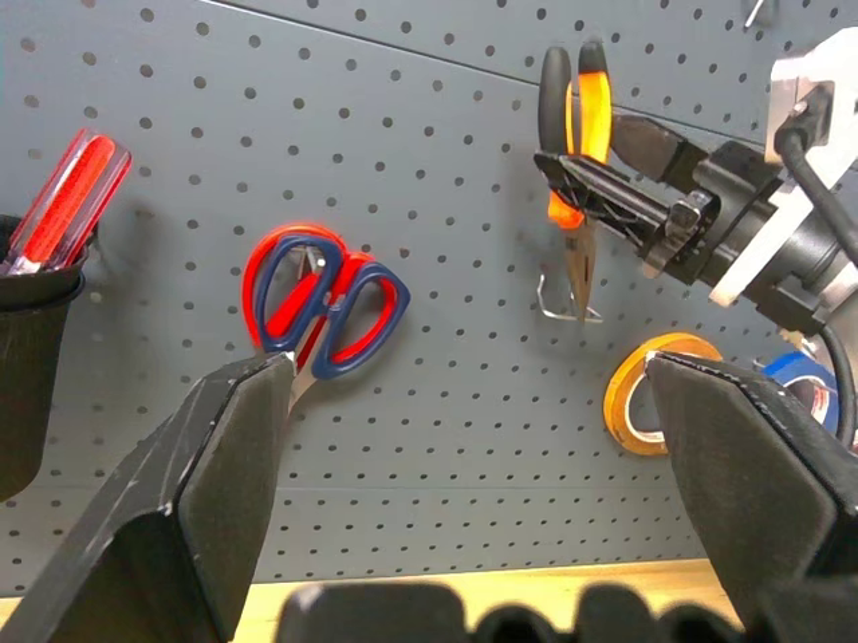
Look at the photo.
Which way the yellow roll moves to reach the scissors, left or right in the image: left.
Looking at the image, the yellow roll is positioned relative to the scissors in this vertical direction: down.
